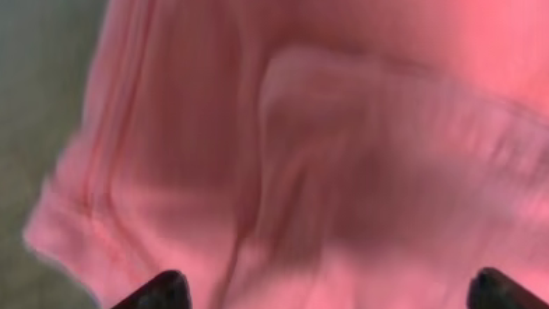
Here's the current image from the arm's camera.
Fingertips to the coral fabric near (430, 84), what's the distance? In meters, please. No need to be exact. Answer: Measured at the fingertips, my distance to the coral fabric near (430, 84) is 0.08 m.
